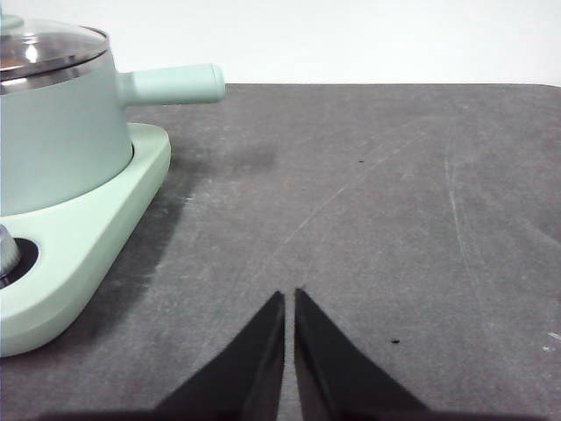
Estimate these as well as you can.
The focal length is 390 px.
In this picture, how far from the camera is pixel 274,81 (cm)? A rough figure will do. around 68 cm
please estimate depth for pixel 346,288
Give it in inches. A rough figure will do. around 11 in
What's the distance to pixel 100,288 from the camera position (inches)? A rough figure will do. around 11 in
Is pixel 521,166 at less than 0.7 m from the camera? yes
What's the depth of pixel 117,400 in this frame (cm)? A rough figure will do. around 21 cm
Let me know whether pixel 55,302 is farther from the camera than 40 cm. no
